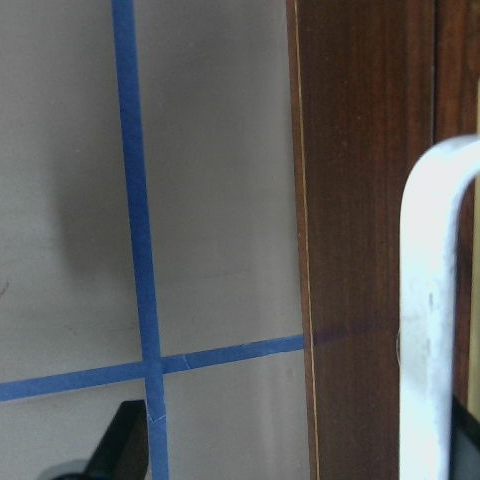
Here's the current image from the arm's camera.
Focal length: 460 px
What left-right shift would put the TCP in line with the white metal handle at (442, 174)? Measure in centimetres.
3.2 cm right
